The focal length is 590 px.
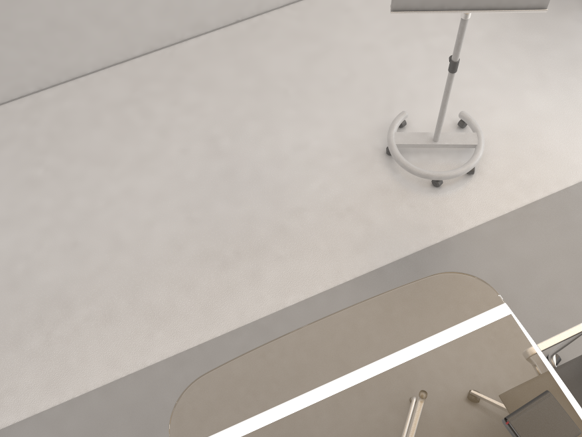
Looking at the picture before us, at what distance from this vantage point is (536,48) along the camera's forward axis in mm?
3811

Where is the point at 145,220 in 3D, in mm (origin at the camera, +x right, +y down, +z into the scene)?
(-829, 9, 3352)

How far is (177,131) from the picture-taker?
3.66 m

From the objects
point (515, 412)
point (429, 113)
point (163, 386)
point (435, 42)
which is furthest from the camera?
point (435, 42)

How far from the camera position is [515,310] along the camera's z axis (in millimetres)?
2942

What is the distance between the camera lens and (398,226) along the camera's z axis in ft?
10.6

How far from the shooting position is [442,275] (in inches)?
89.9

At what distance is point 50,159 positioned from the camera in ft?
11.9

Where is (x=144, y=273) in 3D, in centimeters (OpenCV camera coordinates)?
(-79, 30, 318)

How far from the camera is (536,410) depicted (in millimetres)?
1983

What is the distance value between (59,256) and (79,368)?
26.5 inches

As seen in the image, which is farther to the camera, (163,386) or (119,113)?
(119,113)

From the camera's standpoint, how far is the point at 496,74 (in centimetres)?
373

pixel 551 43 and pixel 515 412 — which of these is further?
pixel 551 43

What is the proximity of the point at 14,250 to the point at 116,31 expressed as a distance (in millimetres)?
1529

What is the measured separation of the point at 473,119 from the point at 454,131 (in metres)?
0.14

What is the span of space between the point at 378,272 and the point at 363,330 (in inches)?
36.4

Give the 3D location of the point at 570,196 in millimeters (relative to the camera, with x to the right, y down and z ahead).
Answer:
(1536, -119, 3243)

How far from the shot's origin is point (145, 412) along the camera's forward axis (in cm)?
281

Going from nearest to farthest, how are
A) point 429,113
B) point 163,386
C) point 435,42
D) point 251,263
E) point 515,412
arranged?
point 515,412 → point 163,386 → point 251,263 → point 429,113 → point 435,42

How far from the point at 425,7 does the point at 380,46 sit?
137 centimetres

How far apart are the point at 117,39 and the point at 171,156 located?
933 millimetres

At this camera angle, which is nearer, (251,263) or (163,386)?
(163,386)
